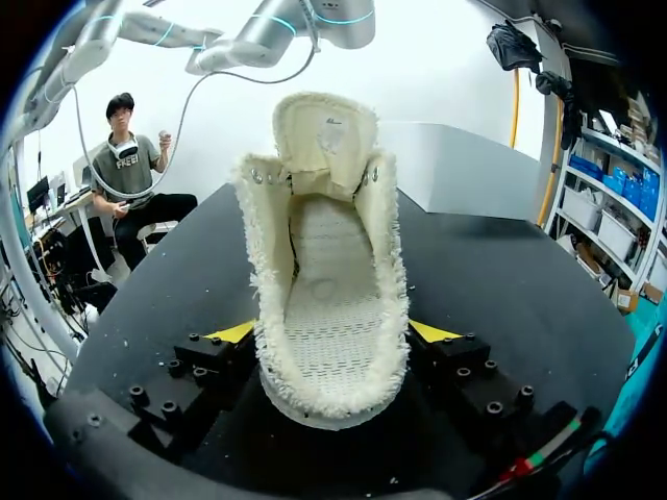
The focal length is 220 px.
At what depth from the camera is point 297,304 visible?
5.48 inches

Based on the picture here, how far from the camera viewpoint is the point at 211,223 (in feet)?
0.870

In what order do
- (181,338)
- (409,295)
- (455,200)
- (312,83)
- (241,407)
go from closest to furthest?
(241,407) < (181,338) < (409,295) < (455,200) < (312,83)

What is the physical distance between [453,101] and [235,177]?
169.4cm

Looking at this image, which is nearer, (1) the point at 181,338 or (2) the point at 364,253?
(1) the point at 181,338

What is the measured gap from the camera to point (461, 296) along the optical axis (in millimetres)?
164

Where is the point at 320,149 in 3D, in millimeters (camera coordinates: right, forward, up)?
(-12, 171, 83)

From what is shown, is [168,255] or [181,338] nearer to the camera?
[181,338]

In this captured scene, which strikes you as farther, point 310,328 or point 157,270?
point 157,270

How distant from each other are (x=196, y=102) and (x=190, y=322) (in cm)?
169.8

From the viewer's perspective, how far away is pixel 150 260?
0.602 feet

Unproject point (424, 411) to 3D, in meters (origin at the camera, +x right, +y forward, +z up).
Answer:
(0.048, 0.086, -0.088)

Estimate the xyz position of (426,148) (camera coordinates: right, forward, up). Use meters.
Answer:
(0.142, 0.295, 0.155)

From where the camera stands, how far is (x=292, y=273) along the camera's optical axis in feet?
0.533

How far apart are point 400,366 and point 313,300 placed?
0.081 m

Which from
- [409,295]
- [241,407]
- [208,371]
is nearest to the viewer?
[208,371]

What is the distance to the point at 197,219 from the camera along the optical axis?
277 mm

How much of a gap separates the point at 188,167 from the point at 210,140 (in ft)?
0.967

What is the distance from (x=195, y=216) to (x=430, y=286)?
32.9cm

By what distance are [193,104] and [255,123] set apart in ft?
1.797

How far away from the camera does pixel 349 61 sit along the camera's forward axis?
106.0 cm

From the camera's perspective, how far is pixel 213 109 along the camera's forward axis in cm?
113.6

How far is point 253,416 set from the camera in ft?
0.270
